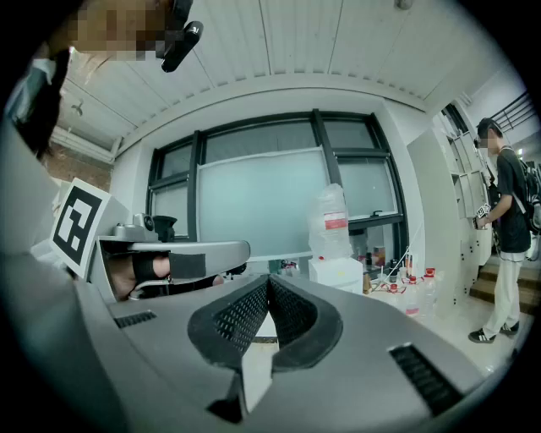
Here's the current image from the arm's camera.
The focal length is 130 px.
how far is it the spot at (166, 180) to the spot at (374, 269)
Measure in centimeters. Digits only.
311
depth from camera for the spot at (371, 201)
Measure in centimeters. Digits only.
127
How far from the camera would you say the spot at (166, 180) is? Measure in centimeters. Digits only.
151
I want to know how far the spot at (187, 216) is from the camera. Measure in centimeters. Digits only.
140
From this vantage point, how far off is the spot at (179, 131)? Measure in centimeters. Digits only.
150
